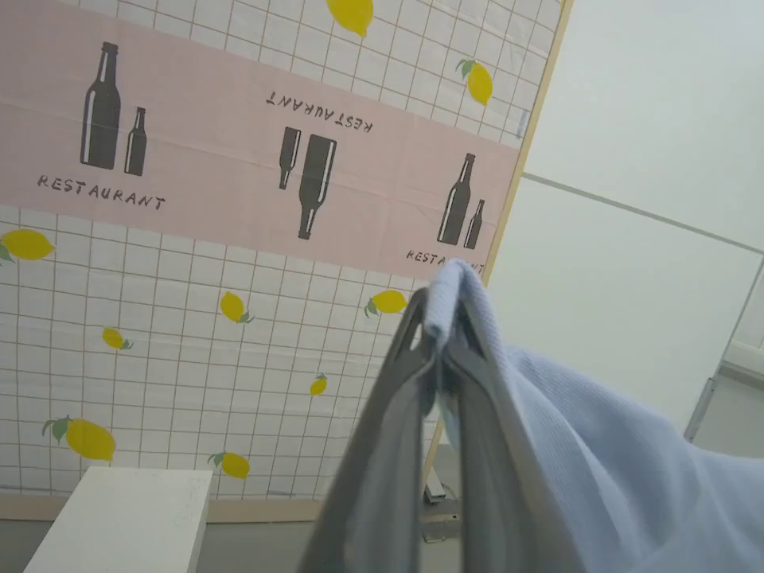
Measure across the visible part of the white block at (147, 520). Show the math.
True size ≈ 22.8 cm
Endpoints: (56, 520), (205, 520)
Size in pixels = 205 − 56 = 149 px
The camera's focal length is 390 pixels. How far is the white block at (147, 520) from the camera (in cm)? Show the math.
Depth = focal length × true size / size in pixels = 390 × 22.8 / 149 = 59.7 cm
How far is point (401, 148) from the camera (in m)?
0.70
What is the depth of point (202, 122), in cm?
60.2
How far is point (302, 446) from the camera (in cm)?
80.8
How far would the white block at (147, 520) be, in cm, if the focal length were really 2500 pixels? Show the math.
Depth = focal length × true size / size in pixels = 2500 × 22.8 / 149 = 382.6 cm
